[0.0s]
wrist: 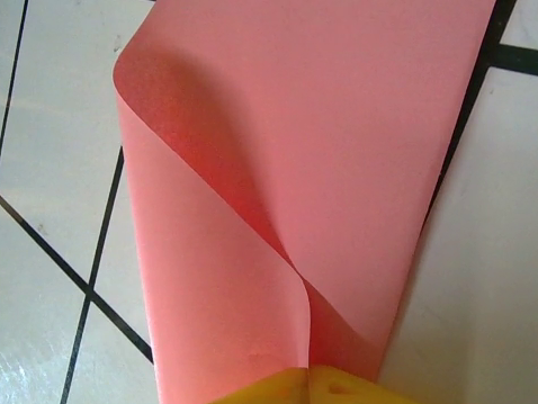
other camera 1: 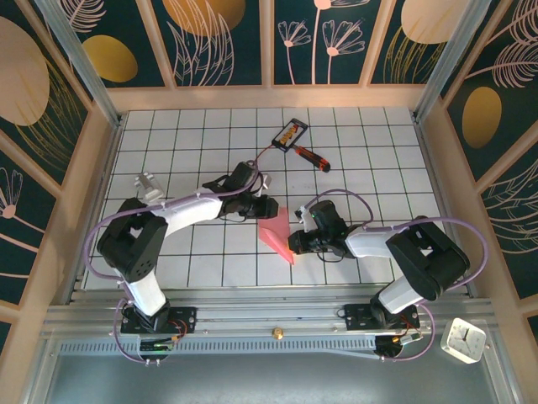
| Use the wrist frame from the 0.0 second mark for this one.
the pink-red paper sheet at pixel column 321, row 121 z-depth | 9.5 cm |
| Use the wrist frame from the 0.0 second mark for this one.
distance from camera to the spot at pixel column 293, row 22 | 10.2 cm |
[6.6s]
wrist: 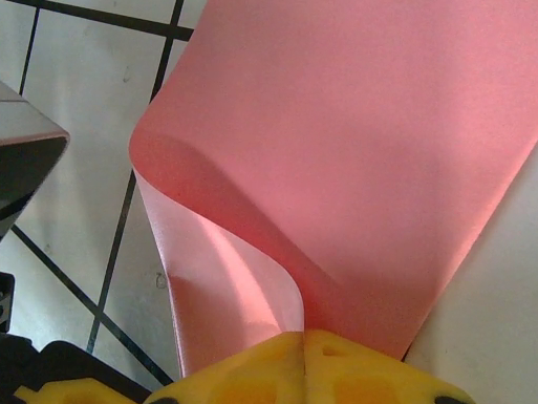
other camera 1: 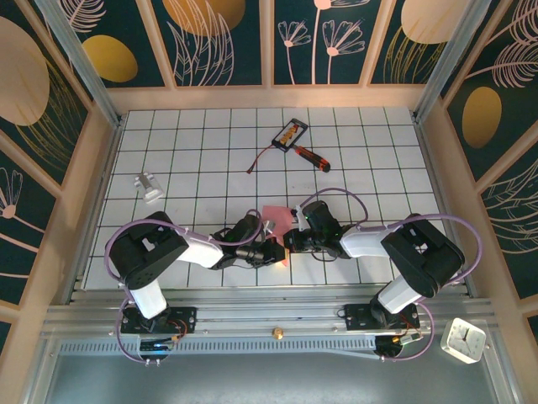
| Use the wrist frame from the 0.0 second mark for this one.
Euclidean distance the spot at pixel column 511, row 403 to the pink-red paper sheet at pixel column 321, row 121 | 6.3 cm |
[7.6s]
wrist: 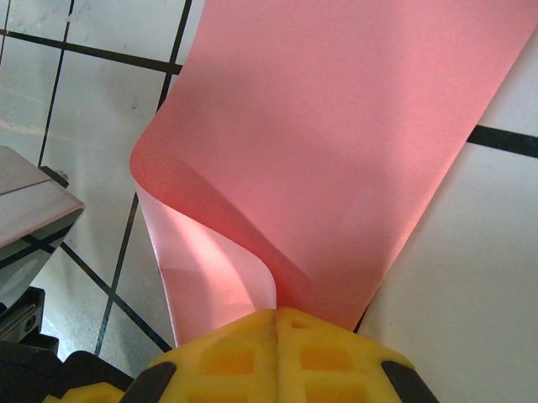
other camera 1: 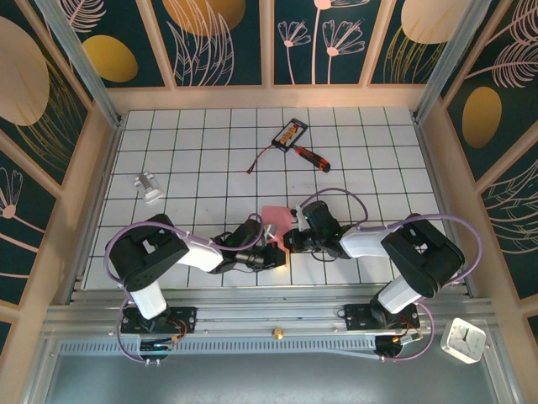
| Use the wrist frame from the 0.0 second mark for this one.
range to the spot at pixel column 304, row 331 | 9.4 cm |
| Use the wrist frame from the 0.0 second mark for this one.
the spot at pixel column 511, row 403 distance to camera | 6.9 cm |
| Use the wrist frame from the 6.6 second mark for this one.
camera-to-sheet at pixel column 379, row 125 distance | 8.7 cm |
